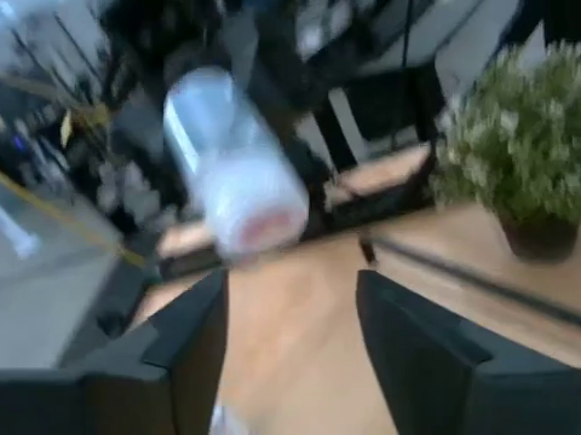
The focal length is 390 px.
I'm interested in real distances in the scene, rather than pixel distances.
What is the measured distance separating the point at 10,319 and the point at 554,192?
3.728 metres

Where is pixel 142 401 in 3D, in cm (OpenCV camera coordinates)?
(-1.7, 2.1, 4.4)

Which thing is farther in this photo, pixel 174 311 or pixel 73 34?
pixel 73 34

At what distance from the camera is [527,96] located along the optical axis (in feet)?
1.136

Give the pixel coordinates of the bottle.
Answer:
(235, 163)

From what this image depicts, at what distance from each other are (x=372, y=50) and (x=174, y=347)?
0.221 metres

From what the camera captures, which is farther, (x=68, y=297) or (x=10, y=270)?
(x=10, y=270)

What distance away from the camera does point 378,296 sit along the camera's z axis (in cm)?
9.1

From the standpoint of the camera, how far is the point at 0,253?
420.3 centimetres

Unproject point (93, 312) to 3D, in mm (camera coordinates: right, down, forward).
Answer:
(-1298, 627, 2482)

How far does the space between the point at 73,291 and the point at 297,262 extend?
2838mm

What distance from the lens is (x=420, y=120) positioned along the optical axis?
1663mm

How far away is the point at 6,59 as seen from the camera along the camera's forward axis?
4.144m

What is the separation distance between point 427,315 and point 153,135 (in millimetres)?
171

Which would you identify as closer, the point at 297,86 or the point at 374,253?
the point at 297,86

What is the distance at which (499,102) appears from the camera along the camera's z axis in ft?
1.201

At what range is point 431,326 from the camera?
7.2 cm

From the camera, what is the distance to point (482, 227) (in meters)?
0.528
